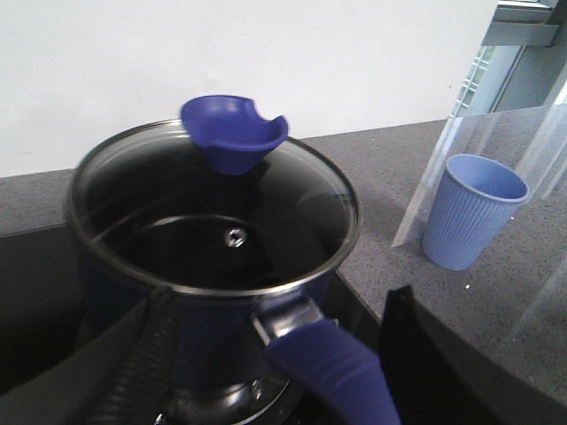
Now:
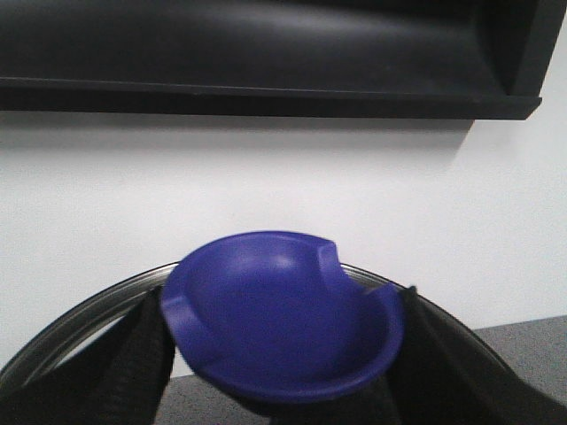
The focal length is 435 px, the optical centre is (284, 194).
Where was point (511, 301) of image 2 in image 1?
[345, 111]
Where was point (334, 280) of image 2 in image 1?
moved
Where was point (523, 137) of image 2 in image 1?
out of view
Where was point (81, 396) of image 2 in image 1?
on the gripper
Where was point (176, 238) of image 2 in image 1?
out of view
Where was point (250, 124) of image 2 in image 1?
out of view
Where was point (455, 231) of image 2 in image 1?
[297, 33]
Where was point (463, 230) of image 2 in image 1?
[304, 33]
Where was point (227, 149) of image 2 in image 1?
out of view
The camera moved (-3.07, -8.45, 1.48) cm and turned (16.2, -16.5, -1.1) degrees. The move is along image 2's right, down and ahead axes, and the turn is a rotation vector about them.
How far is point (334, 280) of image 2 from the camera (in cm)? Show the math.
Same point in image 1: it moved, so can't triangulate
Estimated depth ≈ 12.7 cm
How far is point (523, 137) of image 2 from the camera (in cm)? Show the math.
Same point in image 1: out of view, so can't triangulate
Estimated depth ≈ 50.9 cm
